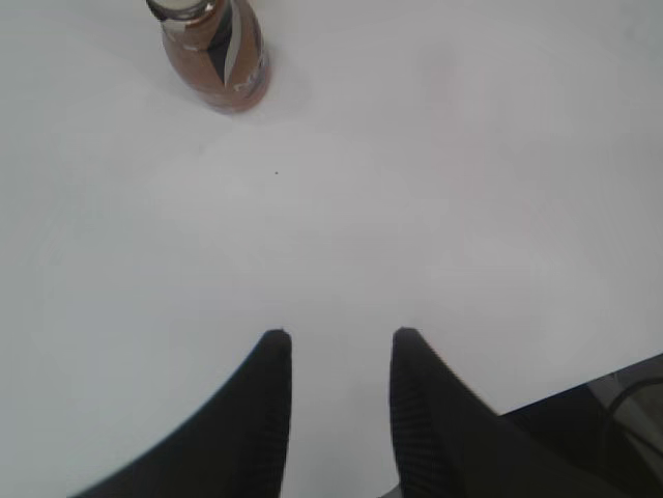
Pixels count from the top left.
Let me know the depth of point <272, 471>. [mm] approx. 95 millimeters
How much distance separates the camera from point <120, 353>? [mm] approx. 385 millimeters
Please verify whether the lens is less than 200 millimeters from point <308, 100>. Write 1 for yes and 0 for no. 0
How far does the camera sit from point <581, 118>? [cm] approx. 38.7 centimeters
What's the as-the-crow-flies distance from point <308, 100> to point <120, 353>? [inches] approx. 9.3 inches
